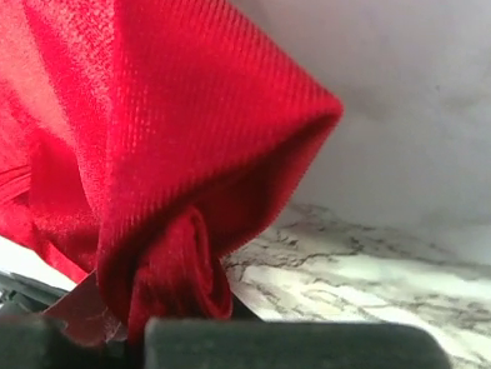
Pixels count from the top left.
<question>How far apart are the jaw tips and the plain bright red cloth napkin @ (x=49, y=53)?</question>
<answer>0.064 metres</answer>
